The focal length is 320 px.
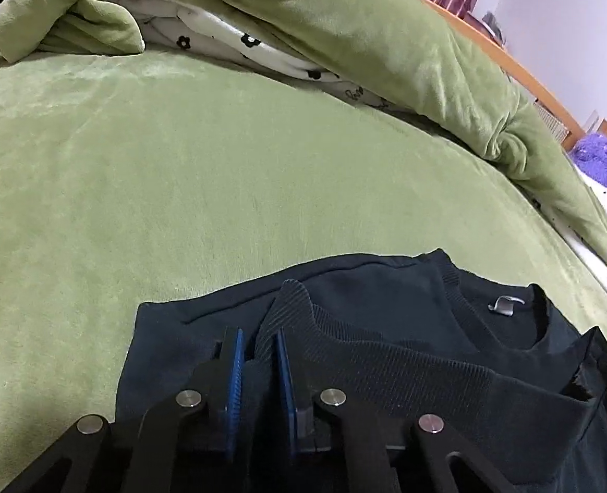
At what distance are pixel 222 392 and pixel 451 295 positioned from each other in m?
0.185

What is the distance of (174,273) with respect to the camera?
162 mm

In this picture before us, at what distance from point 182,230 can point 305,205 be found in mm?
96

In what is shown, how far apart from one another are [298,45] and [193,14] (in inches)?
6.23

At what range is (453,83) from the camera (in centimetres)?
41.8

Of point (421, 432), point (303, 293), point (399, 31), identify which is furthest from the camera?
point (399, 31)

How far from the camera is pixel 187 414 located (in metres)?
0.067

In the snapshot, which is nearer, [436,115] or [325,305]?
[325,305]

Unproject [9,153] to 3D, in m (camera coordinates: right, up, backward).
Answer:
(-0.232, 0.079, -0.169)

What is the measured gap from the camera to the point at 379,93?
431mm

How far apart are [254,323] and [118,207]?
0.375 feet

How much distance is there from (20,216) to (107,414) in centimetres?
13.8

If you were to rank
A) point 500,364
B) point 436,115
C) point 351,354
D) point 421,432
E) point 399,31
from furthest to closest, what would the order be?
point 436,115
point 399,31
point 500,364
point 351,354
point 421,432

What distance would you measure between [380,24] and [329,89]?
0.129 meters

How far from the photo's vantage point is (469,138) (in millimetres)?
485

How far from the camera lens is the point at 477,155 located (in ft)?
1.722

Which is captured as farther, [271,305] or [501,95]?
[501,95]

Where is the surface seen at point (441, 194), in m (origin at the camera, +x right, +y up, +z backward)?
(0.163, 0.061, -0.349)

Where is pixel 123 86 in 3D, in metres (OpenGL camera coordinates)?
(-0.192, 0.180, -0.281)

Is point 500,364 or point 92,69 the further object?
point 92,69

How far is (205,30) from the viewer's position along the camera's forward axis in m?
0.367

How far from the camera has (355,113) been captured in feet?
1.348

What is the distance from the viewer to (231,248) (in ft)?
0.616
